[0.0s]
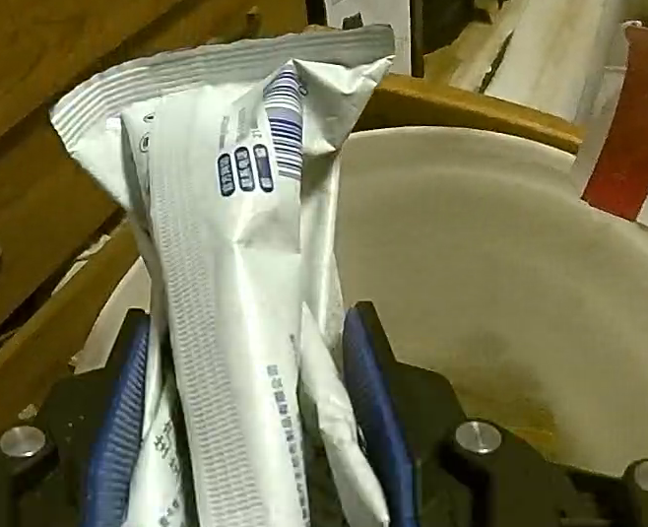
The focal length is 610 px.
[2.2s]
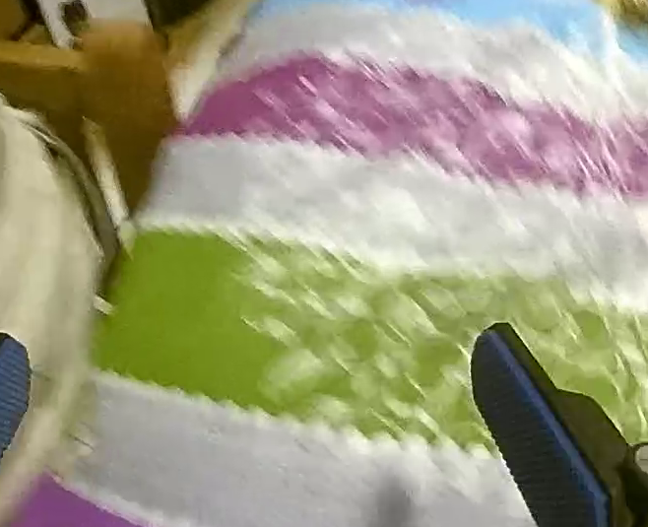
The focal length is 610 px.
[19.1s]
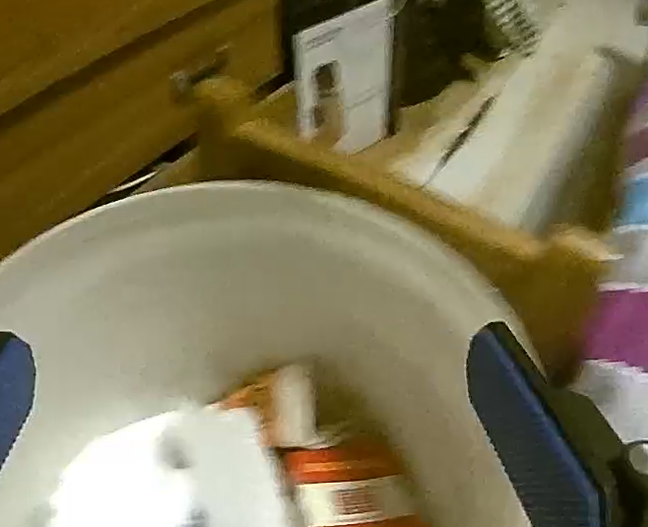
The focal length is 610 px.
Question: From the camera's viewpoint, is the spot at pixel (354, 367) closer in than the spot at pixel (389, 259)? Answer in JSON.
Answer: {"value": false}

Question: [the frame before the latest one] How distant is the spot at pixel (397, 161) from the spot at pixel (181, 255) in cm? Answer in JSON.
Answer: {"value_cm": 8.8}

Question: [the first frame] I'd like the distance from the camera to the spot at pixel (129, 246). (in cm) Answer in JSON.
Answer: {"value_cm": 66.3}

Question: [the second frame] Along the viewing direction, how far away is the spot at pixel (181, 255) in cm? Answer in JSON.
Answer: {"value_cm": 20.4}

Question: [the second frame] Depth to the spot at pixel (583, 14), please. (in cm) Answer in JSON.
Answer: {"value_cm": 30.8}

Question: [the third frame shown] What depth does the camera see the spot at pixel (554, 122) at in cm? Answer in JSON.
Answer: {"value_cm": 125.0}

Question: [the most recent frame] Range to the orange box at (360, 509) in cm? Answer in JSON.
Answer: {"value_cm": 30.1}

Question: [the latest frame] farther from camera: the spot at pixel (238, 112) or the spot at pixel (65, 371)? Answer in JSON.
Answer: {"value": "spot at pixel (238, 112)"}

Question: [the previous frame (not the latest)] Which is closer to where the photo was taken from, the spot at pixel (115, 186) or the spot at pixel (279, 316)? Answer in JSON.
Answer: {"value": "spot at pixel (279, 316)"}

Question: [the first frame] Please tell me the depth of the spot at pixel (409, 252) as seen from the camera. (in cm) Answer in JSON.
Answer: {"value_cm": 29.7}

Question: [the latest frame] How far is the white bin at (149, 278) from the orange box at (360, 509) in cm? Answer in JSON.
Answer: {"value_cm": 16.4}

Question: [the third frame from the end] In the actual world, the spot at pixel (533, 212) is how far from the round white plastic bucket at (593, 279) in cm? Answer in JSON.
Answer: {"value_cm": 4.2}

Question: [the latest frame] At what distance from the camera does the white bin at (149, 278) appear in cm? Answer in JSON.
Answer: {"value_cm": 29.5}

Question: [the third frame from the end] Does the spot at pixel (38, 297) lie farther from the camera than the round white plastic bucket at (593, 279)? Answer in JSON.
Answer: {"value": true}

